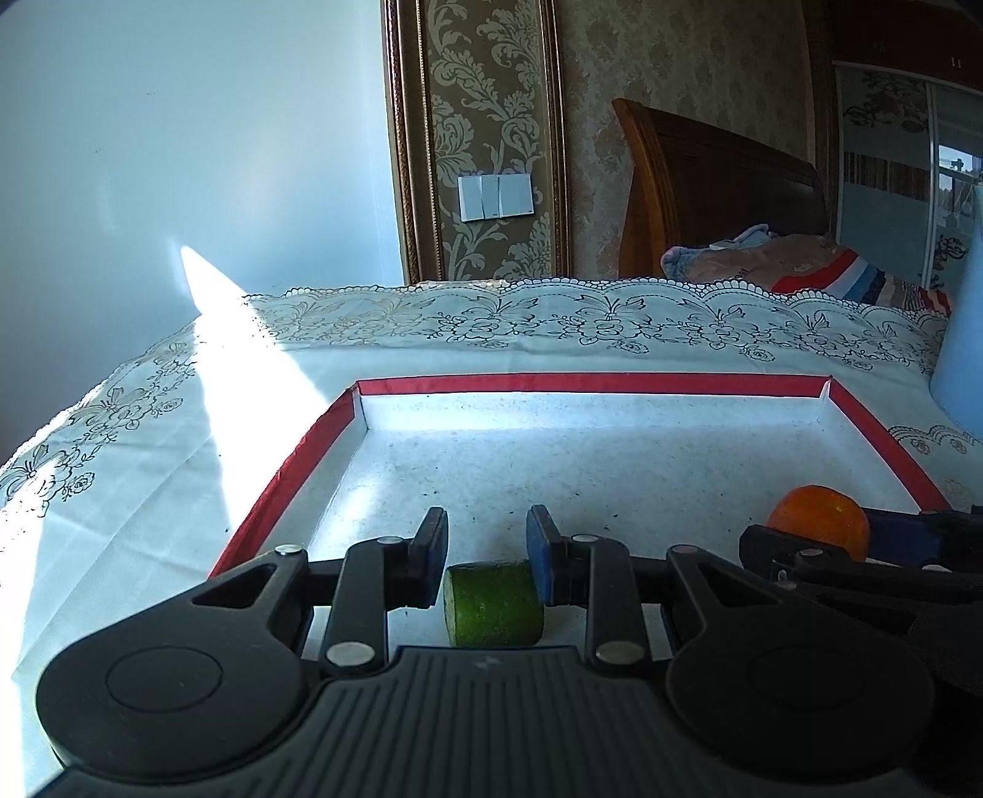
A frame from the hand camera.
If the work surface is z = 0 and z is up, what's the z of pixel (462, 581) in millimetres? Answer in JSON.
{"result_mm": 33}
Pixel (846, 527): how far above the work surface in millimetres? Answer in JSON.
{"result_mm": 50}
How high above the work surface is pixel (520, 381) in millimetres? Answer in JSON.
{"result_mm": 30}
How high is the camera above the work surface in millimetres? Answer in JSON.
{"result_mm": 153}
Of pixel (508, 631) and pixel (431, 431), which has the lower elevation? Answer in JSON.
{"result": "pixel (431, 431)"}
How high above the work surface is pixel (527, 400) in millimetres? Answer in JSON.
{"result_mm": 20}
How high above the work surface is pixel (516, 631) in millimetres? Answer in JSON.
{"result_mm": 23}
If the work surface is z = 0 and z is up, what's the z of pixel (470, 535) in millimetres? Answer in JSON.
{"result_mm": 0}
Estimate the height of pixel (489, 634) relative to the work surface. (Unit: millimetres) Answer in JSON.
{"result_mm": 23}
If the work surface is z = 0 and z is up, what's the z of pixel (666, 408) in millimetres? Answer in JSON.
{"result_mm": 15}
